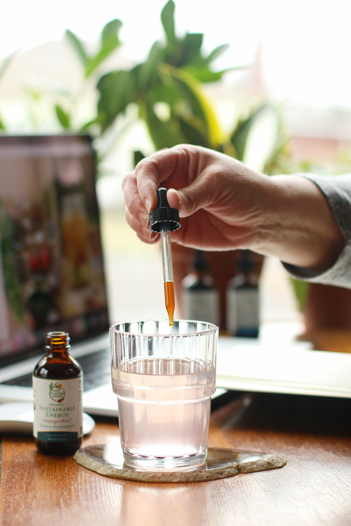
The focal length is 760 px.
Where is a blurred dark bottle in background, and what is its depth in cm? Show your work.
Pixel: (243, 299)
Opposite edges: (242, 336), (246, 250)
Size in the image = √((246 − 242)² + (336 − 250)²) = 86 px
Actual size ≈ 11.4 cm
Depth = focal length × actual size / size in the image = 760 × 11.4 / 86 = 100.7 cm
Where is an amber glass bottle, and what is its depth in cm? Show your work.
Pixel: (58, 398)
Opposite edges: (57, 332), (59, 454)
Size in the image = √((59 − 57)² + (454 − 332)²) = 122 px
Actual size ≈ 9.1 cm
Depth = focal length × actual size / size in the image = 760 × 9.1 / 122 = 56.7 cm
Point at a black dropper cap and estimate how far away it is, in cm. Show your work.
Pixel: (163, 213)
Opposite edges: (160, 188), (171, 231)
Size in the image = √((171 − 160)² + (231 − 188)²) = 44 px
Actual size ≈ 3.3 cm
Depth = focal length × actual size / size in the image = 760 × 3.3 / 44 = 57.0 cm
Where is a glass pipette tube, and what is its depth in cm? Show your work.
Pixel: (167, 270)
Opposite edges: (165, 221), (171, 326)
Size in the image = √((171 − 165)² + (326 − 221)²) = 105 px
Actual size ≈ 8.1 cm
Depth = focal length × actual size / size in the image = 760 × 8.1 / 105 = 58.6 cm
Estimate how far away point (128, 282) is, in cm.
136.0
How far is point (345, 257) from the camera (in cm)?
78.7
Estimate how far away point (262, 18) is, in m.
1.223
